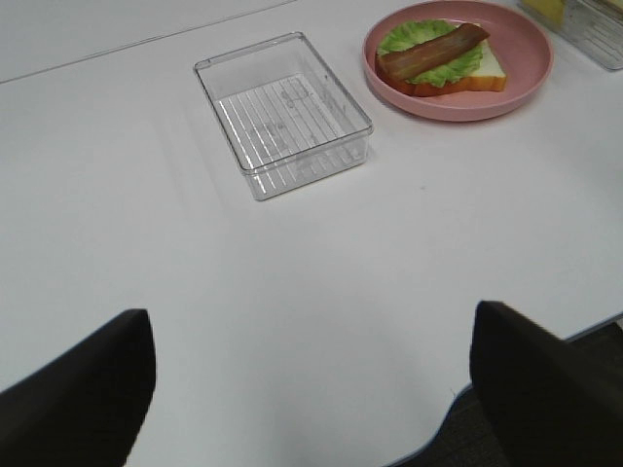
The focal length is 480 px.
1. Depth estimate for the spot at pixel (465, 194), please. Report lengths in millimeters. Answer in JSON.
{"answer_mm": 456}
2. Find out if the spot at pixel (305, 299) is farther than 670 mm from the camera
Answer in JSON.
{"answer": false}
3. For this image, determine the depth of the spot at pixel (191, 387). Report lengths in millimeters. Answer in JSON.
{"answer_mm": 360}
